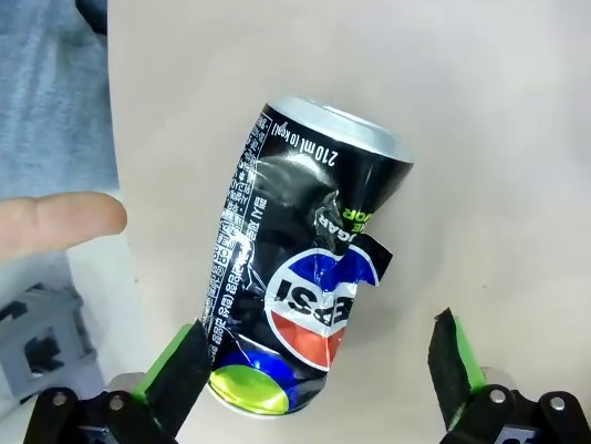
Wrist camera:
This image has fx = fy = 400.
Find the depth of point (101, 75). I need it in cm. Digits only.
26.8
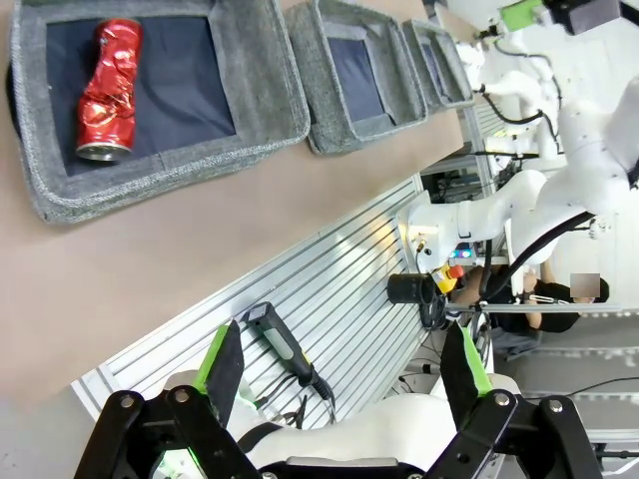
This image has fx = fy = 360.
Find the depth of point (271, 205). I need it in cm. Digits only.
45.1
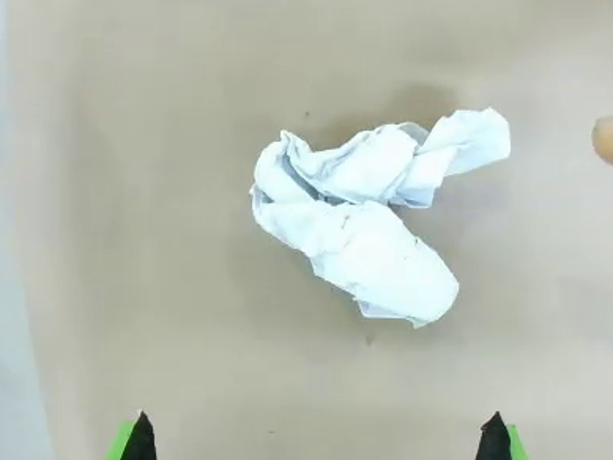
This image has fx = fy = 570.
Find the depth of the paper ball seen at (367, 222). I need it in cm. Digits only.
14.0
